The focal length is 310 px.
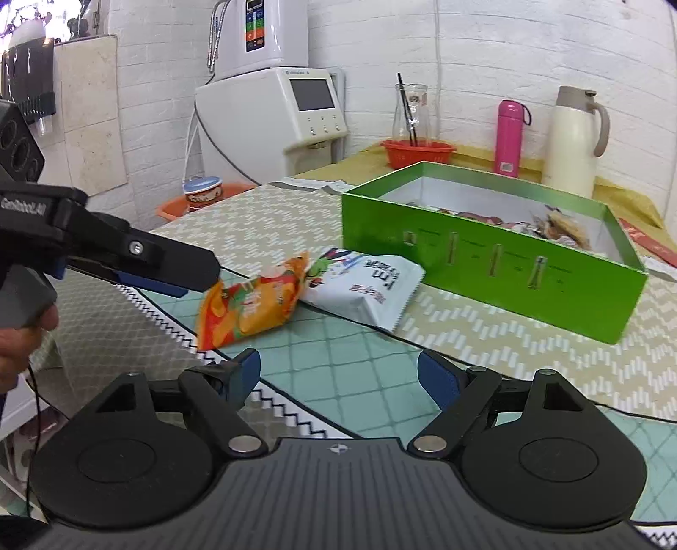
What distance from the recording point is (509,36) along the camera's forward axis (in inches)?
20.49

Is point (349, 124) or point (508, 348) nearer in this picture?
point (508, 348)

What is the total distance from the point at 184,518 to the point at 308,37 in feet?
3.67

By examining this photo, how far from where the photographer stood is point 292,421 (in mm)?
162

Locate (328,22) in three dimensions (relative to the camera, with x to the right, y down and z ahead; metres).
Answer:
(-0.037, -0.783, 0.745)

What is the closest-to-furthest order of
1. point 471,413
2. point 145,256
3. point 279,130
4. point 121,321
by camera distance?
1. point 471,413
2. point 145,256
3. point 121,321
4. point 279,130

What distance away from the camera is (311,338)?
223 mm

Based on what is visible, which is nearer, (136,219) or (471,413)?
(471,413)

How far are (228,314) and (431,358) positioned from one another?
0.17 meters

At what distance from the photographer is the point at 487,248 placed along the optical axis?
226mm

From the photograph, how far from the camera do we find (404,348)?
210 mm

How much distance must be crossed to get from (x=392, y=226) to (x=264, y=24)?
770 mm

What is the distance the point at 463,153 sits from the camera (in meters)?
0.73

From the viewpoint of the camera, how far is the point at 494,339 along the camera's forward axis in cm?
21.0

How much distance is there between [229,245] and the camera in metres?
0.37

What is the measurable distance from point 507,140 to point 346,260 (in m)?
0.58

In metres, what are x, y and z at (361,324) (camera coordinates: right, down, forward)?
(0.016, 0.037, 0.235)

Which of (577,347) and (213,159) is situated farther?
(213,159)

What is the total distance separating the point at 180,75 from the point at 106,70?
0.949 feet

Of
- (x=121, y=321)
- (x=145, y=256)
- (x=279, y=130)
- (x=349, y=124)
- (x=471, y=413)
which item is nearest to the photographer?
(x=471, y=413)

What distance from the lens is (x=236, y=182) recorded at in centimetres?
89.1

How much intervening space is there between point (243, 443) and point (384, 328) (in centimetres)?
16.5

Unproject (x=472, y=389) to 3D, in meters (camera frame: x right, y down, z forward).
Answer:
(0.038, 0.032, 0.080)
